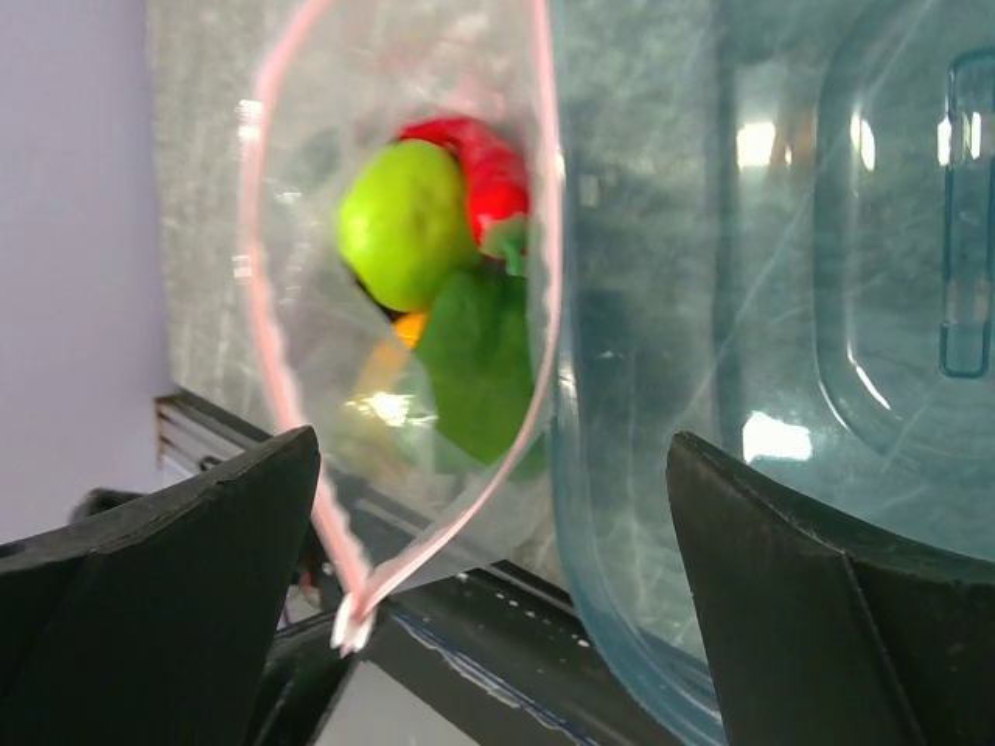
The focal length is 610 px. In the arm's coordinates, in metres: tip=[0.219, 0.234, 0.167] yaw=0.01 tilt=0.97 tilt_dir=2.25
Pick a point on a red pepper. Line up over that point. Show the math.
Red pepper: pixel (495, 174)
Where the gripper would land: (744, 366)
Offset right in the image ≈ -0.072 m
Offset up in the image ≈ 0.078 m
Image right, in the arm's axes = (cos(yaw), sin(yaw)) = (cos(0.01), sin(0.01)) = (1.000, 0.010)
Image up, in the arm's axes = (-sin(yaw), cos(yaw)) = (-0.010, 1.000)
Move = offset right × image right + offset up × image up = -0.072 × (1.000, 0.010) + 0.078 × (-0.010, 1.000) = (-0.073, 0.077) m
Target = tip + move = (0.219, 0.234) + (-0.073, 0.077) = (0.146, 0.311) m
Distance to move = √((-0.073)² + 0.077²) = 0.106 m
Lined up before the move (within 0.02 m)? 0.106 ≥ 0.02, so no
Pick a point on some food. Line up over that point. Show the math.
Food: pixel (406, 237)
Where the gripper would land: (744, 366)
Offset right in the image ≈ -0.120 m
Offset up in the image ≈ 0.055 m
Image right, in the arm's axes = (cos(yaw), sin(yaw)) = (cos(0.01), sin(0.01)) = (1.000, 0.010)
Image up, in the arm's axes = (-sin(yaw), cos(yaw)) = (-0.010, 1.000)
Move = offset right × image right + offset up × image up = -0.120 × (1.000, 0.010) + 0.055 × (-0.010, 1.000) = (-0.121, 0.054) m
Target = tip + move = (0.219, 0.234) + (-0.121, 0.054) = (0.098, 0.288) m
Distance to move = √((-0.121)² + 0.054²) = 0.133 m
Lined up before the move (within 0.02 m)? 0.133 ≥ 0.02, so no
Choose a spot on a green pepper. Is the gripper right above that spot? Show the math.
Green pepper: pixel (471, 350)
Where the gripper would land: (744, 366)
Offset right in the image ≈ -0.083 m
Offset up in the image ≈ 0.008 m
Image right, in the arm's axes = (cos(yaw), sin(yaw)) = (cos(0.01), sin(0.01)) = (1.000, 0.010)
Image up, in the arm's axes = (-sin(yaw), cos(yaw)) = (-0.010, 1.000)
Move = offset right × image right + offset up × image up = -0.083 × (1.000, 0.010) + 0.008 × (-0.010, 1.000) = (-0.083, 0.007) m
Target = tip + move = (0.219, 0.234) + (-0.083, 0.007) = (0.136, 0.241) m
Distance to move = √((-0.083)² + 0.007²) = 0.083 m
Lined up (within 0.02 m)? 0.083 ≥ 0.02, so no
